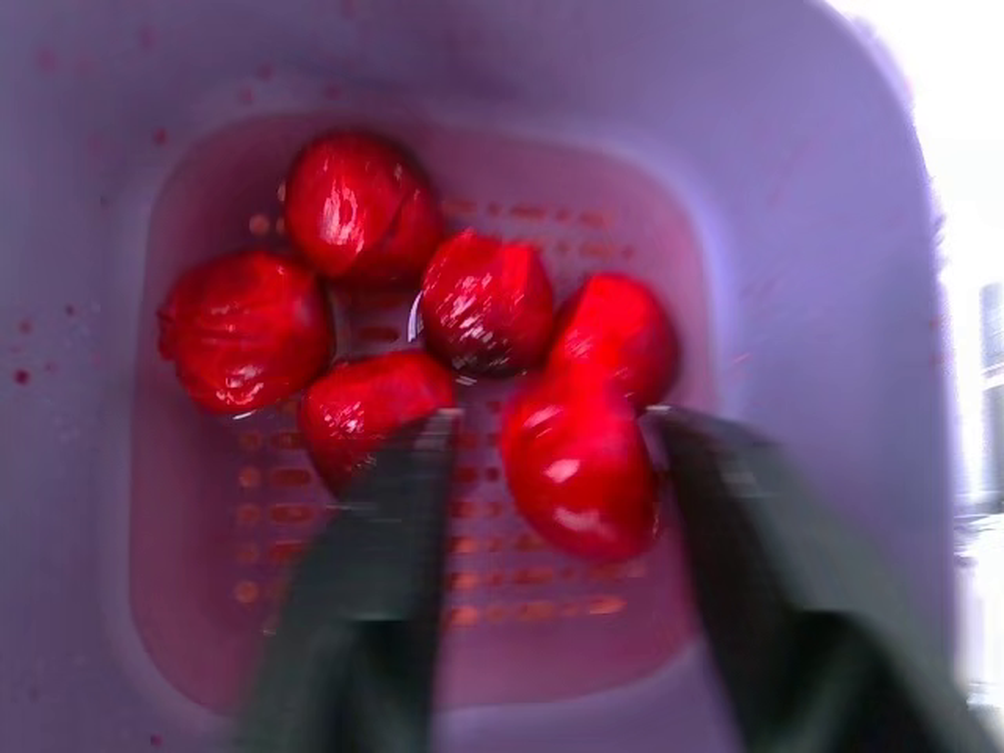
Please work out how wide the red cherry near <487, 306> is. [centimeters]
2.5 centimetres.
So how far away from us is the red cherry near <487, 306> in this picture (centimeters)?
11.4 centimetres.
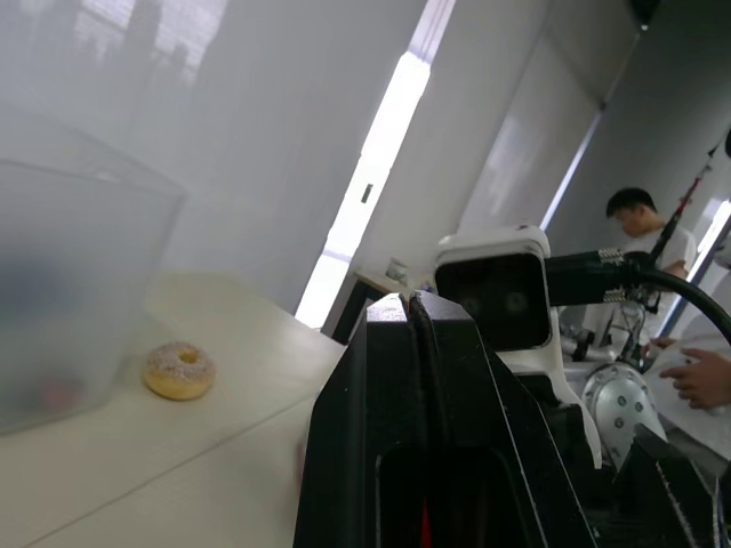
Please work out how wide the small donut is. [centimeters]
7.1 centimetres.
So how far away from us is the small donut in this picture (centimeters)?
47.7 centimetres.
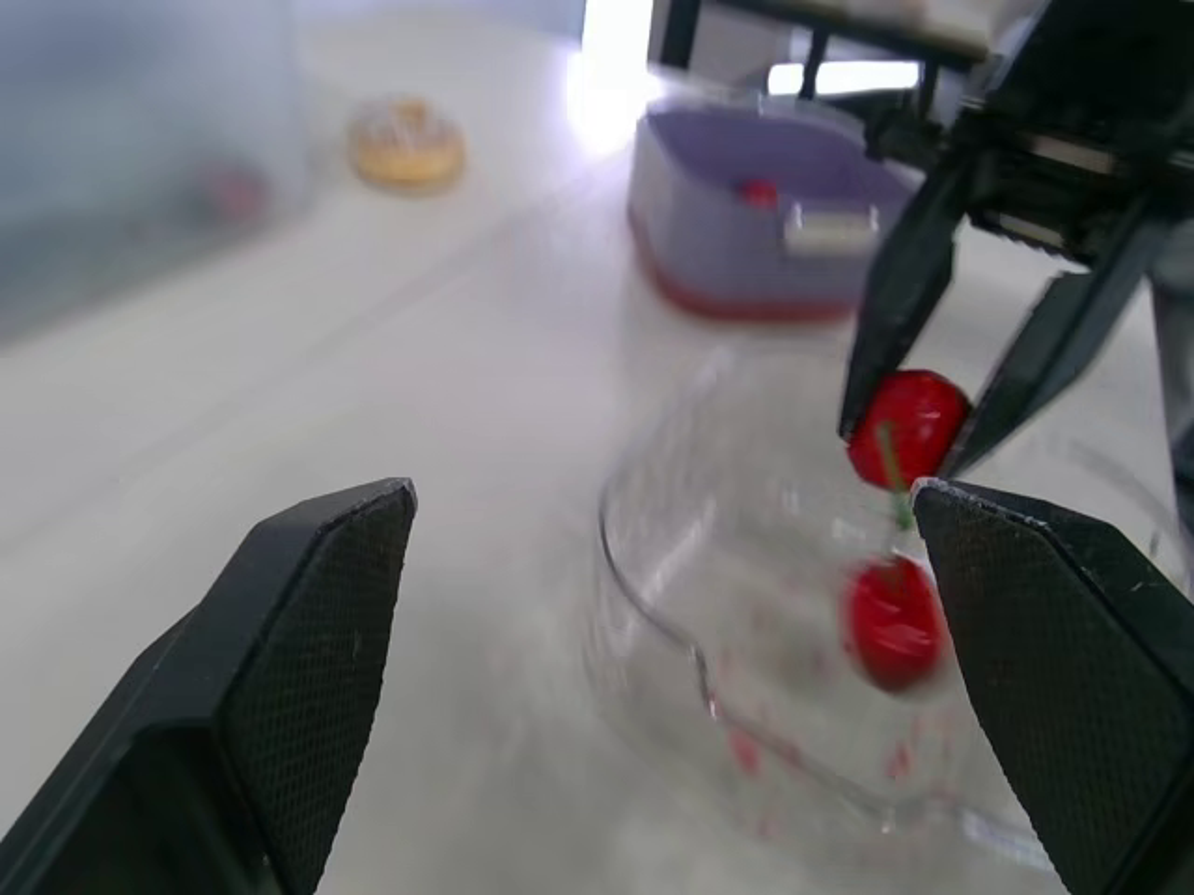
Please work out how wide the cherry near <922, 411> is. [centimeters]
2.0 centimetres.
So how far away from us is the cherry near <922, 411> in this picture (centimeters)?
15.1 centimetres.
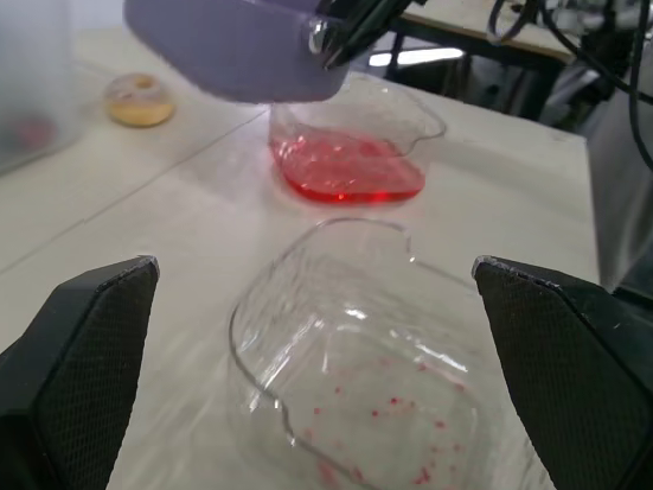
So how far away from us is the small donut in this picture (centimeters)?
49.8 centimetres.
